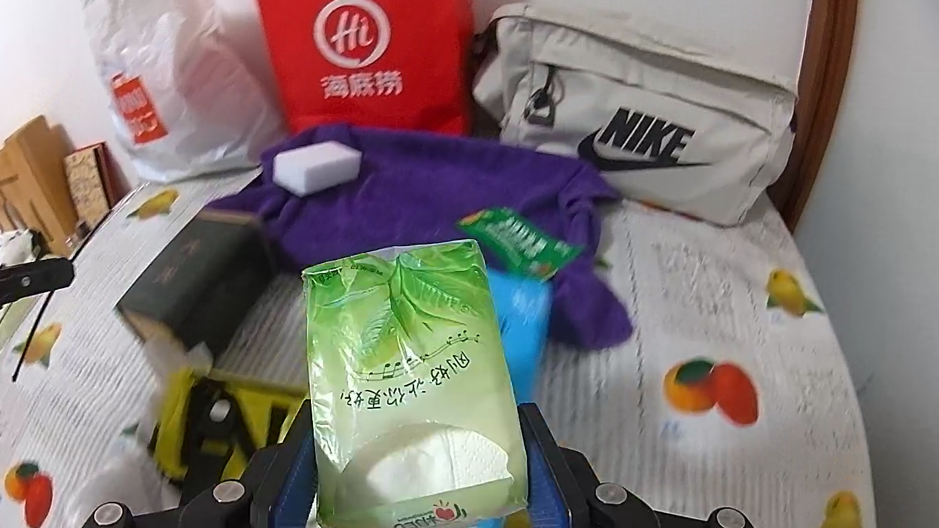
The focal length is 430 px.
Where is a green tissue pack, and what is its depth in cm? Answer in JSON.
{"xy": [420, 451], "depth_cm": 9.2}
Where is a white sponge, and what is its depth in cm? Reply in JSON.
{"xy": [309, 168], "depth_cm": 39.7}
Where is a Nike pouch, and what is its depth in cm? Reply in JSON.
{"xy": [688, 131], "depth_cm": 32.3}
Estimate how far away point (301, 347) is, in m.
0.305
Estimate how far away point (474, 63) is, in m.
0.445
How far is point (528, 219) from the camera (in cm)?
37.7
